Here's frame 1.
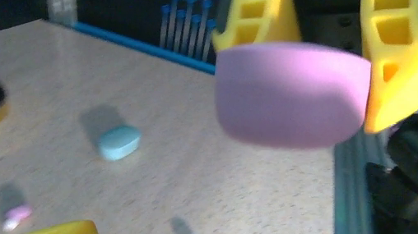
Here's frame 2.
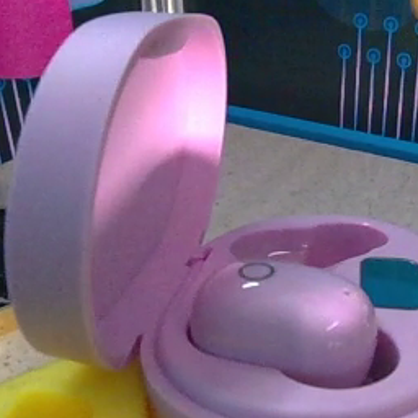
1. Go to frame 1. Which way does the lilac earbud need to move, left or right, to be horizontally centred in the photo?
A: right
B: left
A
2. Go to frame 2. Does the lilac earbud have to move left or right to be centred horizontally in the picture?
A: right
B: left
B
